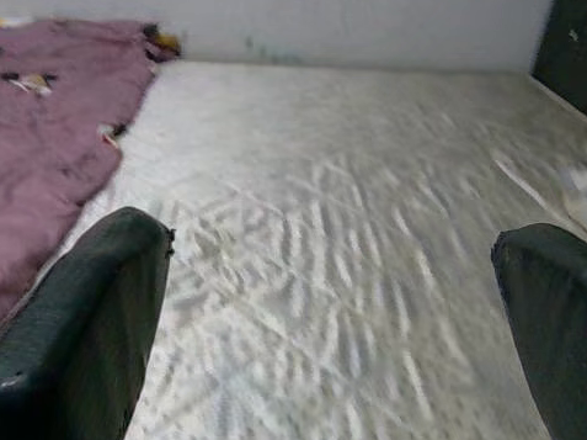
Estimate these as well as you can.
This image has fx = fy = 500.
- the point at x=446, y=250 depth estimate: 75 cm
- sensor-to-point at x=483, y=196 distance: 89 cm
- the point at x=417, y=118 distance to camera: 116 cm
- foreground pick, the point at x=265, y=144 vs the point at x=270, y=365: the point at x=270, y=365
- the point at x=275, y=202 observed depth: 83 cm
